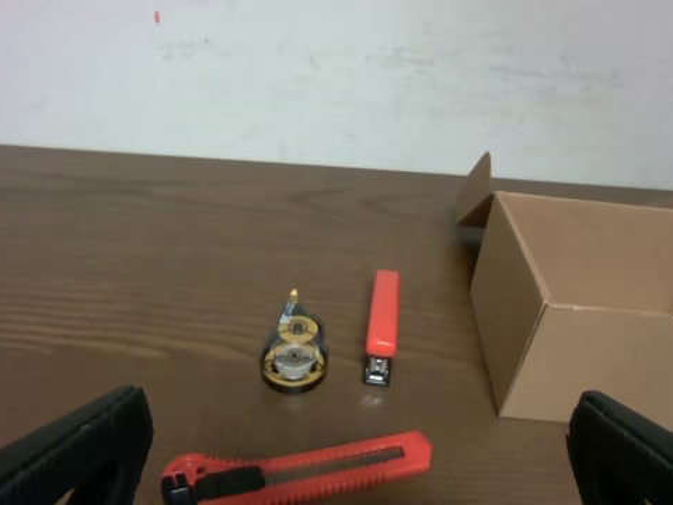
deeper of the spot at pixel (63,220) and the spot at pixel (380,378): spot at pixel (63,220)
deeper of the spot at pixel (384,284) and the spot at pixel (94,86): spot at pixel (94,86)
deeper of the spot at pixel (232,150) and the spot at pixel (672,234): spot at pixel (232,150)
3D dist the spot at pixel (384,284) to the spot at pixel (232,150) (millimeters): 346
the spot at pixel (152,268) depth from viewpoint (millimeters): 406
